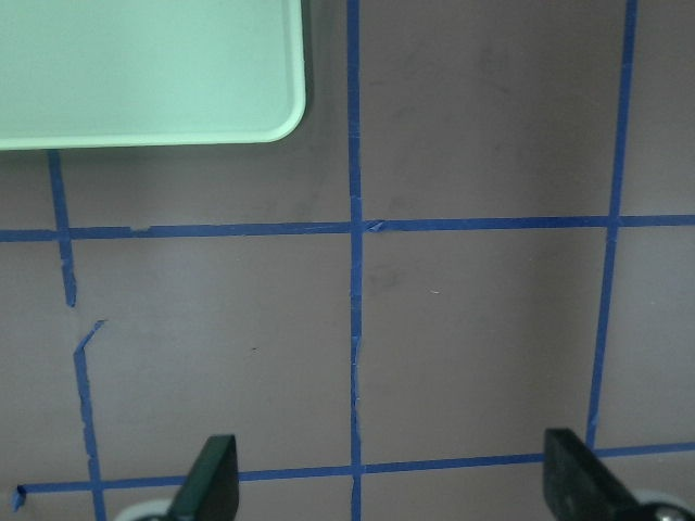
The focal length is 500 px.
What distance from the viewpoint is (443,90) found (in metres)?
0.42

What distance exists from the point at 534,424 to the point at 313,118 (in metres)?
0.36

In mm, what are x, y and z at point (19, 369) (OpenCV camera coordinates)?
(-285, 93, 433)

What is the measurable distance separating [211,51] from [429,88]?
0.18 meters

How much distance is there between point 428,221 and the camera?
0.44m

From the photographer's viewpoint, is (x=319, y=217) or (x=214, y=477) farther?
(x=319, y=217)

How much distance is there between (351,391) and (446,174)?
0.704ft

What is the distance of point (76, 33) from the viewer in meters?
0.38

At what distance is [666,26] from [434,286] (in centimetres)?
29.2

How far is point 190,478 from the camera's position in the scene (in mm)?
121

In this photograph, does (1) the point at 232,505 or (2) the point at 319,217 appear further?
(2) the point at 319,217

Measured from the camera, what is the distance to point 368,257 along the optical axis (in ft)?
1.45

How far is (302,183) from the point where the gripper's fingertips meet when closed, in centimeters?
29.3

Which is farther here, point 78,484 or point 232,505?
point 78,484

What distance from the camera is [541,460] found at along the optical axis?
0.50m

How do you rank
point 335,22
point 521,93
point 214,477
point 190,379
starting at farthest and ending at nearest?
point 190,379
point 521,93
point 335,22
point 214,477

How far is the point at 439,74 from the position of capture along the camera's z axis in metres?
0.41

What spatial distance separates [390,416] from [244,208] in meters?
0.23

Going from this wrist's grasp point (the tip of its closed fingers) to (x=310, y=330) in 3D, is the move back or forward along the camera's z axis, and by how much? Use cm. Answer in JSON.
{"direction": "forward", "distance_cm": 29.0}

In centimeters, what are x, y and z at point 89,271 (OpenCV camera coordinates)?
(-21.7, 0.8, 42.1)

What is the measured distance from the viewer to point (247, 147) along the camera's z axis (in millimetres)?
411

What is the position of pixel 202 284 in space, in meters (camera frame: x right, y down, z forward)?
(-0.126, 0.019, 0.432)

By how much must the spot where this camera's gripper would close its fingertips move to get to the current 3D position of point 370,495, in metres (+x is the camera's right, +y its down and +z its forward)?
(0.009, 0.171, 0.333)

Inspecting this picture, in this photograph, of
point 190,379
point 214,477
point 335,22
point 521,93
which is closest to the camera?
point 214,477

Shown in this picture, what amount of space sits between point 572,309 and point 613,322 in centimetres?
4.4

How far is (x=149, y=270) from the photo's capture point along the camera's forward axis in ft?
1.40

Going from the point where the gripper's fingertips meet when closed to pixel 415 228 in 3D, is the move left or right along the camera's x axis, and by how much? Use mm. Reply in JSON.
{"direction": "right", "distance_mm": 46}
